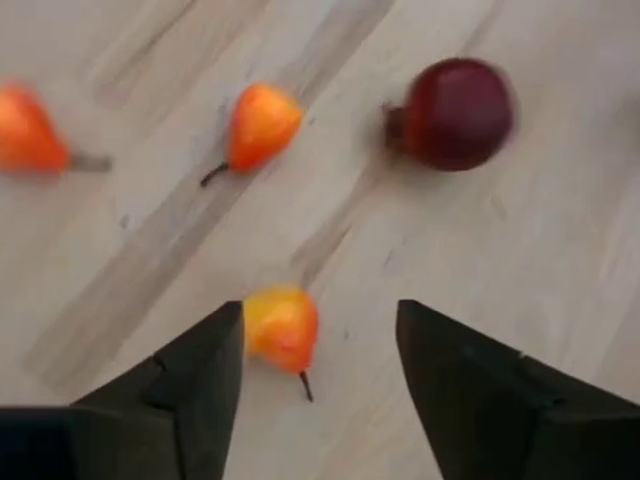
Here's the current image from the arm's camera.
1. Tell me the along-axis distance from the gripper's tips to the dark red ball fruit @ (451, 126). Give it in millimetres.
83 mm
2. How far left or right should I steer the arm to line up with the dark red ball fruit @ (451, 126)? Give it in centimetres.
right 6 cm
